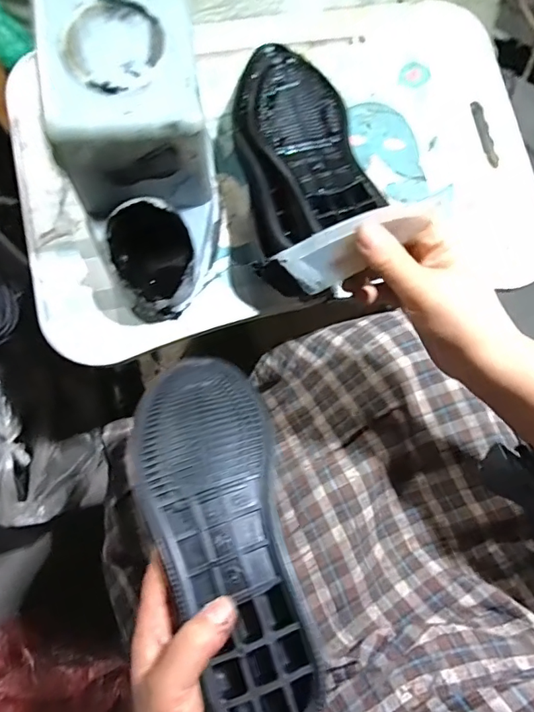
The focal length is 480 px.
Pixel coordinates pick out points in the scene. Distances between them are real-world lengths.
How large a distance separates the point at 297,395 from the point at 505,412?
0.20 meters

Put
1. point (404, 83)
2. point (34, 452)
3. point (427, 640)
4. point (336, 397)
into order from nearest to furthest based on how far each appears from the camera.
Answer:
point (427, 640) → point (336, 397) → point (404, 83) → point (34, 452)

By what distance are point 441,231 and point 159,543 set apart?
0.47 metres

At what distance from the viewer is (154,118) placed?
0.40 m

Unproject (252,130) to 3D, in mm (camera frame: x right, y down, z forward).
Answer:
(-14, -226, 507)

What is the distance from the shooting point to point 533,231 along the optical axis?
1.883 ft

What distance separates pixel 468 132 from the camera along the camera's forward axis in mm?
605

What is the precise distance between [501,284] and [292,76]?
0.33 metres

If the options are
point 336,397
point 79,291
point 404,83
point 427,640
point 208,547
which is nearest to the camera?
point 208,547

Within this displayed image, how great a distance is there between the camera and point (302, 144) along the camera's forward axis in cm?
49.3

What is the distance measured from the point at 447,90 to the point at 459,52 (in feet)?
0.17

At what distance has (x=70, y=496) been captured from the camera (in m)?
0.72

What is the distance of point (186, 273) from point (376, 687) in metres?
0.39

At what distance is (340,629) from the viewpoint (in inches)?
14.49

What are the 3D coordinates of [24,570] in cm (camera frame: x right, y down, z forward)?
(-40.7, 36.2, 79.4)

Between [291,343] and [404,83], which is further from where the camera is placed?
[404,83]

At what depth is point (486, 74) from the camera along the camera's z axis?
2.033 feet

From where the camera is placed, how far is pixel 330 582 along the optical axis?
0.37m

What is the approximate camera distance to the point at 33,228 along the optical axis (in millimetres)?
549

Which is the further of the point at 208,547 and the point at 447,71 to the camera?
the point at 447,71

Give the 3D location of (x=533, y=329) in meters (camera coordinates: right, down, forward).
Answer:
(0.505, -0.047, 0.918)

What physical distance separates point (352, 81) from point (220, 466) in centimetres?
51.5
